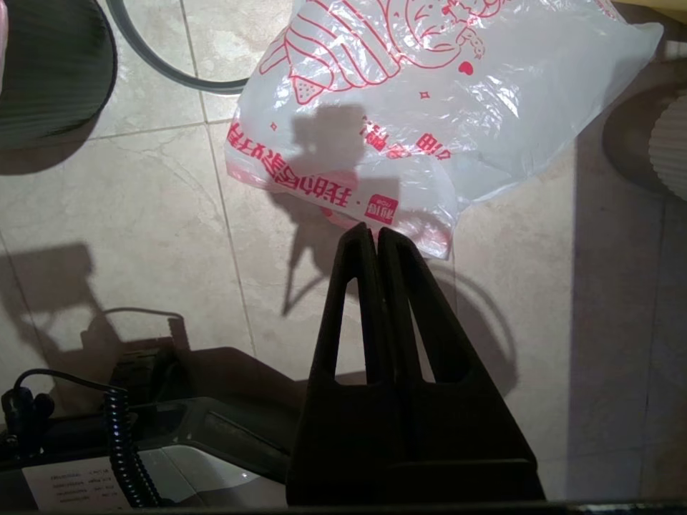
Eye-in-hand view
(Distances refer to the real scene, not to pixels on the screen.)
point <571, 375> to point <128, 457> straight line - 25.1 inches
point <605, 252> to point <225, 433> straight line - 22.6 inches
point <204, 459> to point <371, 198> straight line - 13.2 inches
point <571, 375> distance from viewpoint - 28.6 inches
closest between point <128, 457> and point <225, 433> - point <128, 457>
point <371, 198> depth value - 22.0 inches
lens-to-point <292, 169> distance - 21.1 inches
